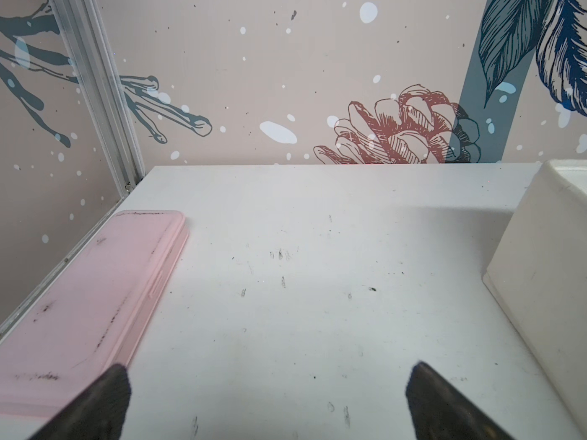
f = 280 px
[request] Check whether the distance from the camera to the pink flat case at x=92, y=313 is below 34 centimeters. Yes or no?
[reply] Yes
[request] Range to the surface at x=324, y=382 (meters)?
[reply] 0.206 meters
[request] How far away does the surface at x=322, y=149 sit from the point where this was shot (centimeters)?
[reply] 49.1 centimeters
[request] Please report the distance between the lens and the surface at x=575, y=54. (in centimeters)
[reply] 43.1 centimeters
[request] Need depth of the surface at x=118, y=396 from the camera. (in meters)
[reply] 0.084 meters
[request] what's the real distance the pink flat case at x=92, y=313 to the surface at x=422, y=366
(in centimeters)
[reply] 23.1 centimeters
